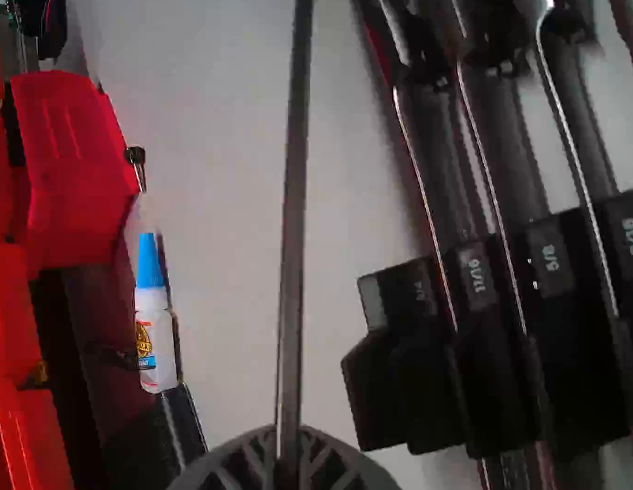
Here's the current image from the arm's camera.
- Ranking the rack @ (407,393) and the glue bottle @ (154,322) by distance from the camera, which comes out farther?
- the glue bottle
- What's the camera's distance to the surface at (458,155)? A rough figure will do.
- 14 cm
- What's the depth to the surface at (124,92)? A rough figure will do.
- 34 cm
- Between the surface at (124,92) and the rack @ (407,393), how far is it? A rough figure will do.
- 32 cm
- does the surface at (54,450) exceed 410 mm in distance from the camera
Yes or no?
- no
